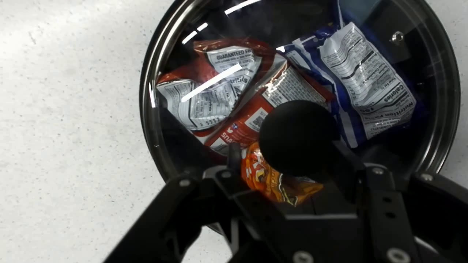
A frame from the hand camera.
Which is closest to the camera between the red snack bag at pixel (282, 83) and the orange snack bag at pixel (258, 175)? red snack bag
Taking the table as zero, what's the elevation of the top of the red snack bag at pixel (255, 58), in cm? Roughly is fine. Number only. 8
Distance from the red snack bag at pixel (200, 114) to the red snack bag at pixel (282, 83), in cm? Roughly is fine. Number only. 8
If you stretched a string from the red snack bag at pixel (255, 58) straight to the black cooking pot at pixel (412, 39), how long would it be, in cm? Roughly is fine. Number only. 14
